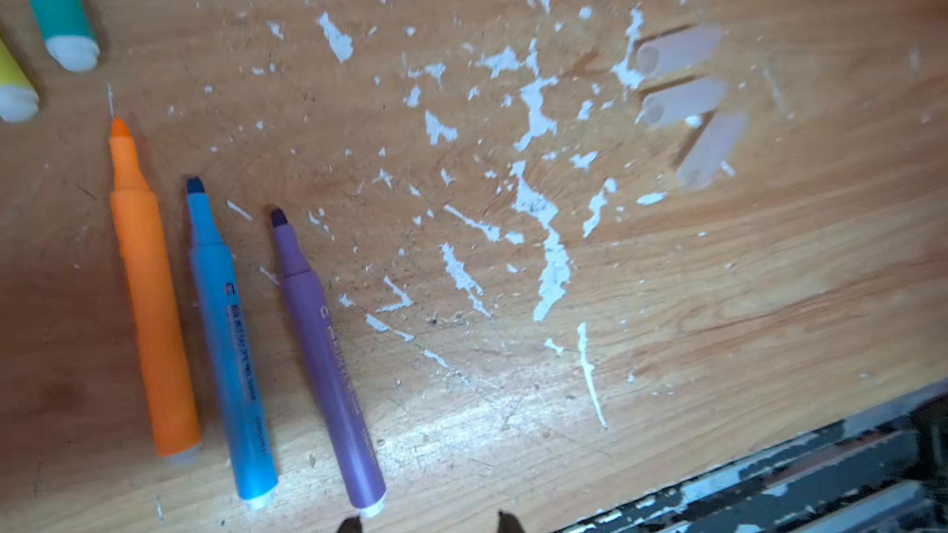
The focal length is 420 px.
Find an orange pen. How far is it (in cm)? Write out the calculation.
Pixel: (134, 201)
Edge pixels: (118, 119), (181, 454)
Span in pixels = √((181 - 118)² + (454 - 119)²) = 341 px
Physical span ≈ 12.0 cm
Depth = focal length · physical span / span in pixels = 420 · 12.0 / 341 = 14.8 cm
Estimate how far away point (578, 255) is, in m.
0.21
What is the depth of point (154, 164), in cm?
16.8
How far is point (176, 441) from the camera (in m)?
0.16
